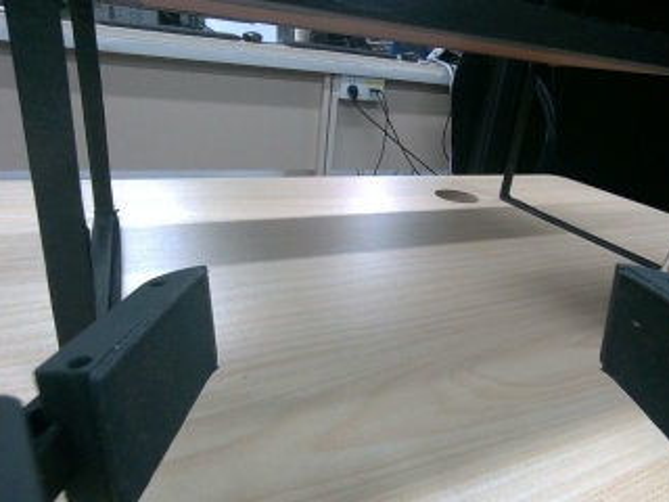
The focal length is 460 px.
(1) How far away does point 228,141 sit from the point where this was shot, in m? No need to be exact.
Solution: 1.3 m
(2) I want to know how far point 247,130 is from the camera. Give it in m. No need to be exact.
Solution: 1.3 m
(3) Work out how far point 212,151 is from the camera's viewpoint. Give it in m. No need to be exact.
Solution: 1.3 m
(4) Estimate how far point 247,130 lies from point 126,59 in the physical scene. Give it in m. No need to be exact.
Solution: 0.3 m
